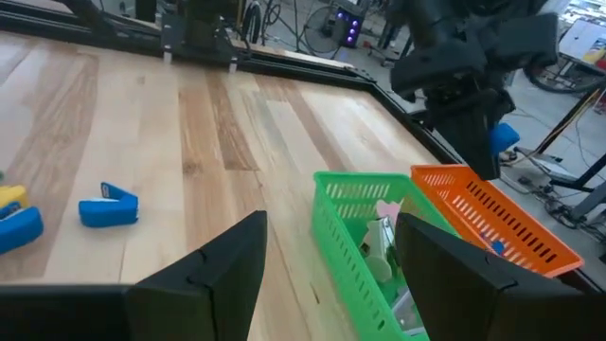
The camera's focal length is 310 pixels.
pixel [81, 186] distance from lens: 26.0 cm.
pixel [288, 173] distance from lens: 36.2 cm.
pixel [362, 310] distance from lens: 21.6 cm.
pixel [480, 310] distance from lens: 6.3 cm.
